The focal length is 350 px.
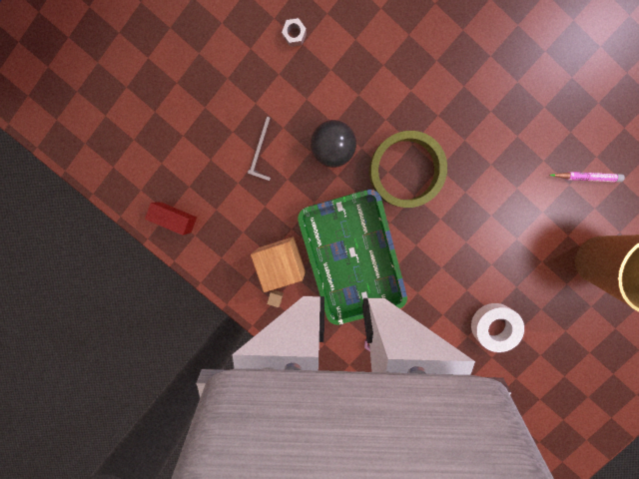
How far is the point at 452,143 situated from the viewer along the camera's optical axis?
0.450 m

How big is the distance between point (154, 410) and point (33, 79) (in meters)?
0.578

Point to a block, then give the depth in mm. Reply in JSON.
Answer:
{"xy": [278, 264], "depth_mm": 427}

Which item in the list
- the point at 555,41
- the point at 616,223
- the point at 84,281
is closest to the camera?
the point at 555,41

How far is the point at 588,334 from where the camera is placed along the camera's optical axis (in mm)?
480

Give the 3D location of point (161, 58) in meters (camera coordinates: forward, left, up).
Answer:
(0.447, 0.203, 0.233)

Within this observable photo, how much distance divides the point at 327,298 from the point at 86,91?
1.380ft

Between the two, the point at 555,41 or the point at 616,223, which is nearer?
the point at 555,41

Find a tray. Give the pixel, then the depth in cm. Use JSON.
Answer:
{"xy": [351, 254], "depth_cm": 47.1}

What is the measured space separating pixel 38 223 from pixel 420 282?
159.5cm

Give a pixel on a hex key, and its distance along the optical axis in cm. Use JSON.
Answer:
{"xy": [259, 152], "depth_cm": 45.2}

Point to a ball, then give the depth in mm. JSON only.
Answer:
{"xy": [332, 144], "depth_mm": 400}

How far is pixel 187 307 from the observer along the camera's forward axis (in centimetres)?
144.8

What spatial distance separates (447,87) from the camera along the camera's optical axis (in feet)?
1.448

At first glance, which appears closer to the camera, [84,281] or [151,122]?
[151,122]

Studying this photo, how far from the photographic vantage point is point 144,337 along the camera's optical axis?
1472mm

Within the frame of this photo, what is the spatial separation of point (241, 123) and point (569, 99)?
0.418 m

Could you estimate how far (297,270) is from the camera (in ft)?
1.403

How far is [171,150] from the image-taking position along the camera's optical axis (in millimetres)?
463

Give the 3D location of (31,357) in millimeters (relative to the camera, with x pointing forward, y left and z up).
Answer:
(1500, 1240, -509)

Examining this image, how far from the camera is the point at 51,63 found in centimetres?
45.2

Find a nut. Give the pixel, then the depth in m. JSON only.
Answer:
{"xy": [291, 26], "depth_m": 0.430}
